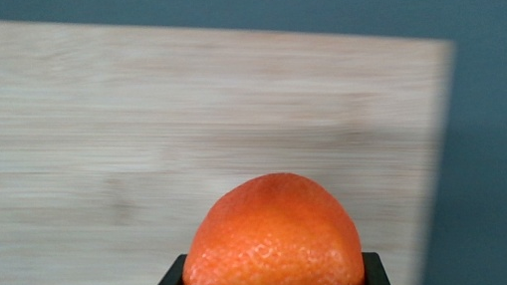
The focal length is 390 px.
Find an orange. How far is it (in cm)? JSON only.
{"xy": [275, 275], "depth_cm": 11.9}
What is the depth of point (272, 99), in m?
0.245
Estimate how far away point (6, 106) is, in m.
0.231
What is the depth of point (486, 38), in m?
0.263
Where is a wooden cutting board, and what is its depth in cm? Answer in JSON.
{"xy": [118, 129], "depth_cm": 24.1}
